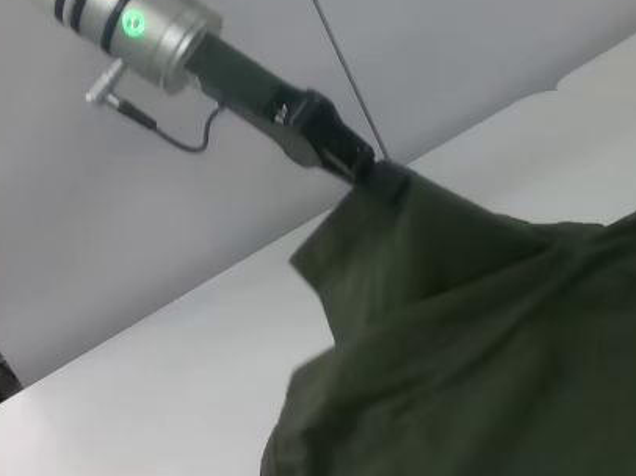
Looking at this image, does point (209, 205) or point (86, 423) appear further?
point (209, 205)

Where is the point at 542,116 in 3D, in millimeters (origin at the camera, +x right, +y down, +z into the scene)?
(193, -105, 826)

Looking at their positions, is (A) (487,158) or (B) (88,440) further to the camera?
(A) (487,158)

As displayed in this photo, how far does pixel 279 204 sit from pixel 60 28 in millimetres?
249

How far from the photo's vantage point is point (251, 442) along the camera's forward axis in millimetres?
586

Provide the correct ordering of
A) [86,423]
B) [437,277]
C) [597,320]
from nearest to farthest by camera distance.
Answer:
1. [597,320]
2. [437,277]
3. [86,423]

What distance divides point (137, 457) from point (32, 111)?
0.989 ft

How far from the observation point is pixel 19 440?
0.731 m

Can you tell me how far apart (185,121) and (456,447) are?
1.382 ft

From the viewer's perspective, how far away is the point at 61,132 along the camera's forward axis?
77.3 centimetres

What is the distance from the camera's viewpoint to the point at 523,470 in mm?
453

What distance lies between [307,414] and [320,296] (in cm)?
16.1

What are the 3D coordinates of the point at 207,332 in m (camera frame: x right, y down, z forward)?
(-0.088, 0.075, 0.751)

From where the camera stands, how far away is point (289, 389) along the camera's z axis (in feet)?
2.018

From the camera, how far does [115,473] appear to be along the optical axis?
624mm

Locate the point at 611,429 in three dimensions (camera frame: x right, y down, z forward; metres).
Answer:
(0.134, 0.088, 0.451)

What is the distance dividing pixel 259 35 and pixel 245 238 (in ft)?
0.608

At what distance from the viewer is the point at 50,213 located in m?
0.794

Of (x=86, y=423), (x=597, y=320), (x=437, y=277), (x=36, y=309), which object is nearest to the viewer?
(x=597, y=320)

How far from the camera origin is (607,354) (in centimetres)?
49.4

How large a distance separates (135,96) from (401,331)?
0.341 meters

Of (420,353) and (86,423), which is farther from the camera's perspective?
(86,423)

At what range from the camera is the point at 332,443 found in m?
0.533
